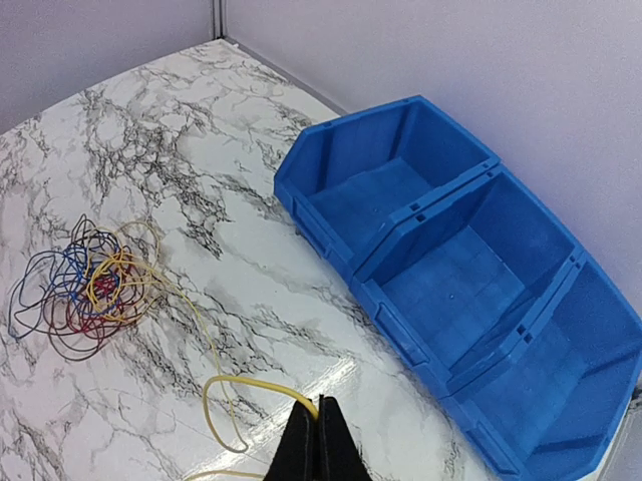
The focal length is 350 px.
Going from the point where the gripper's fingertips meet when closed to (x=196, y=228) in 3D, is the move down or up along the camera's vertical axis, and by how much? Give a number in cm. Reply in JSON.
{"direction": "up", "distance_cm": 6.4}

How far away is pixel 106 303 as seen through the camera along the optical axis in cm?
34.6

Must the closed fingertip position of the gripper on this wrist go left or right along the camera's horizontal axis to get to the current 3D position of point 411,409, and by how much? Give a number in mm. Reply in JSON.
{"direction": "right", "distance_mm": 102}

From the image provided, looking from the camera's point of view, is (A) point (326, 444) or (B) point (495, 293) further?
(B) point (495, 293)

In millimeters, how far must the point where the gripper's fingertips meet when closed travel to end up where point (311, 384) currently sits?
252

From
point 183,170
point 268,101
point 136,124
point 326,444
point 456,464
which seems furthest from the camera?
point 268,101

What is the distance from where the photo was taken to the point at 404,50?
1.449 feet

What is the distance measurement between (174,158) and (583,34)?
0.562 m

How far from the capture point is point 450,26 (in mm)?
367

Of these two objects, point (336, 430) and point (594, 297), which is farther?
point (594, 297)

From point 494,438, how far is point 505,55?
420mm

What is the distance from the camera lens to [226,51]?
2.293 ft

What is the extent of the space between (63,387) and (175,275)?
0.615 feet

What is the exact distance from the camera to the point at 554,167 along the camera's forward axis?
357 millimetres

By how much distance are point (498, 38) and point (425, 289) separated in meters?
0.322

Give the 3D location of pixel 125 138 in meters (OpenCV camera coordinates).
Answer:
(-0.311, -0.166, 0.505)

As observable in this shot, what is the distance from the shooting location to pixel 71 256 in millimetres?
372

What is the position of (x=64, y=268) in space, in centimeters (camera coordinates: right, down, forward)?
(-31.5, 3.8, 36.2)

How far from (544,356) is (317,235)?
330 mm

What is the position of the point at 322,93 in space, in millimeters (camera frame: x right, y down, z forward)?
(19, -278, 627)

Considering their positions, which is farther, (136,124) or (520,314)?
(136,124)

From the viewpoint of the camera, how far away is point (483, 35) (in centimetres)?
34.1

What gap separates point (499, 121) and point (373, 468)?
0.432m

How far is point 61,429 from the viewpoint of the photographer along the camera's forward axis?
257 mm

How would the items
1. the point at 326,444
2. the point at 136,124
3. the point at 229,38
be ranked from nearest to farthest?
the point at 326,444
the point at 136,124
the point at 229,38

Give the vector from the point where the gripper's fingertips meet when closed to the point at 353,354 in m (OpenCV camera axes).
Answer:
(0.042, 0.070, 0.257)

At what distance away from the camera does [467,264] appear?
0.427 meters
